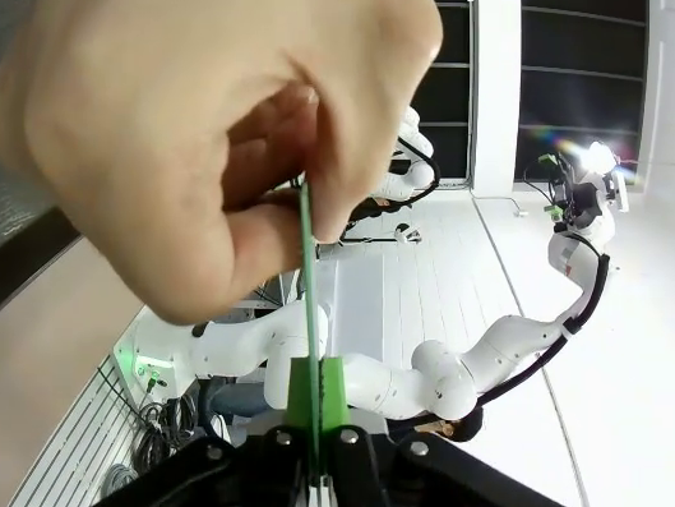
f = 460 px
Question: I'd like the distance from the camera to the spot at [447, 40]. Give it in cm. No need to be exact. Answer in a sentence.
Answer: The spot at [447, 40] sits 569cm from the camera.

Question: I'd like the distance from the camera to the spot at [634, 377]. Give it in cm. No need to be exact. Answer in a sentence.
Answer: The spot at [634, 377] sits 280cm from the camera.

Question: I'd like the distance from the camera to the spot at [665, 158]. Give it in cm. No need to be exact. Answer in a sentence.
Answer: The spot at [665, 158] sits 481cm from the camera.

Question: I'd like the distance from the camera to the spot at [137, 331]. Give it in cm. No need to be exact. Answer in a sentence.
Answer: The spot at [137, 331] sits 88cm from the camera.

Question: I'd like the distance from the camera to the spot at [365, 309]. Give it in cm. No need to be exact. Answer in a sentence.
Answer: The spot at [365, 309] sits 239cm from the camera.

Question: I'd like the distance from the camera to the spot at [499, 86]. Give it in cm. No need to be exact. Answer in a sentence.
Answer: The spot at [499, 86] sits 570cm from the camera.

